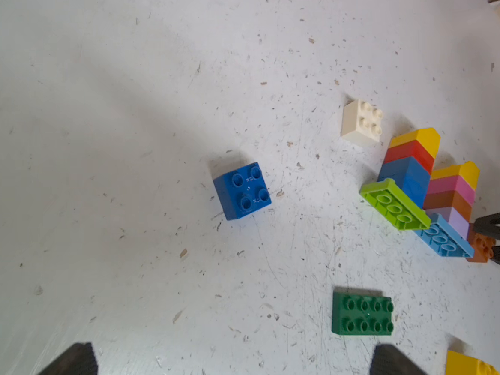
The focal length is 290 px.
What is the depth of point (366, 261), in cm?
27.3
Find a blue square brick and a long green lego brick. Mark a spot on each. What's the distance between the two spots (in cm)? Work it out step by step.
Blue square brick: pixel (241, 185), depth ~ 20.0 cm
Long green lego brick: pixel (381, 194), depth ~ 26.6 cm
Offset across the image ~ 13.3 cm
Depth offset = 26.6 - 20.0 = 6.6 cm
Total distance = sqrt(offset across the image**2 + depth offset**2) = sqrt(13.3**2 + 6.6**2) = 14.8 cm
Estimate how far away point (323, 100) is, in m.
0.277
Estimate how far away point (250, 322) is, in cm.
21.4
